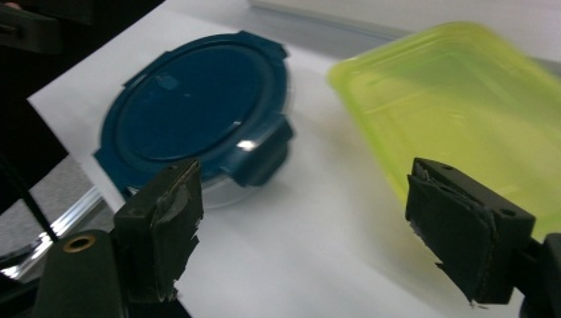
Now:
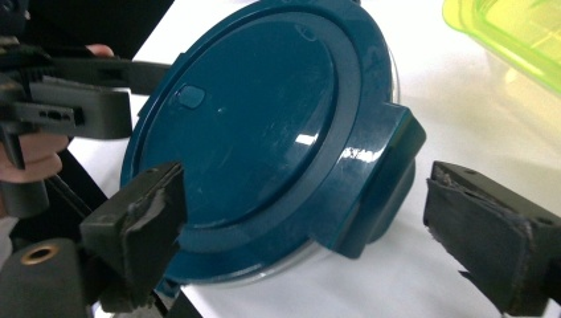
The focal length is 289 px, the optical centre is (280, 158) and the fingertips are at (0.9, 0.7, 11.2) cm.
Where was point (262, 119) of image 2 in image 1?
[212, 105]
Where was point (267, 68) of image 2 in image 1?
[224, 77]
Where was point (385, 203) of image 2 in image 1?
[264, 161]
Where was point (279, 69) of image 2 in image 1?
[231, 80]
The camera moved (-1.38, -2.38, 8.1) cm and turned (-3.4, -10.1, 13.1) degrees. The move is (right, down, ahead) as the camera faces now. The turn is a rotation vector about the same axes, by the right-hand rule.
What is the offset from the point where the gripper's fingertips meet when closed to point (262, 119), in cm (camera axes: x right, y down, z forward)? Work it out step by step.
Same point in image 1: (212, 105)
Lens distortion: small
Corrected for the turn = (212, 105) rotated by (3.4, 10.1, -13.1) degrees = (251, 100)
Shift in y = 100 - 119 = -19 px
Pixels from centre = 100 - 158 = -58 px
Depth = (focal length * move down - pixels from centre * move ahead) / shift = (289 * (-2.38) - (-58) * 8.1) / (-19) = (-687.82 - (-469.8)) / (-19) = -218.02 / (-19) = 11.5 cm
Right of the camera = (x - centre x) * depth / focal length = (262 - 280) * 11.5 / 289 = -0.7 cm
Down from the camera = (y - centre y) * depth / focal length = (119 - 158) * 11.5 / 289 = -1.6 cm
Offset = (right, down, depth) - fingertips = (-0.7, -1.6, 11.5) - (0.9, 0.7, 11.2) = (-1.6, -2.3, 0.3) cm
Would closing now pinch that exact spot? no
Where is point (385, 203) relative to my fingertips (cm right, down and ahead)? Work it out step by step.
Same point in image 1: (264, 161)
Lens distortion: small
Corrected for the turn = (264, 161) rotated by (3.4, 10.1, -13.1) degrees = (314, 142)
Shift in x = 314 - 385 = -71 px
Pixels from centre = 314 - 280 = 34 px
Depth = (focal length * move right - pixels from centre * move ahead) / shift = (289 * (-1.38) - 34 * 8.1) / (-71) = (-398.82 - 275.4) / (-71) = -674.22 / (-71) = 9.5 cm
Right of the camera = (x - centre x) * depth / focal length = (385 - 280) * 9.5 / 289 = 3.5 cm
Down from the camera = (y - centre y) * depth / focal length = (203 - 158) * 9.5 / 289 = 1.5 cm
Offset = (right, down, depth) - fingertips = (3.5, 1.5, 9.5) - (0.9, 0.7, 11.2) = (2.6, 0.8, -1.7) cm
Would closing now pinch that exact spot? maybe
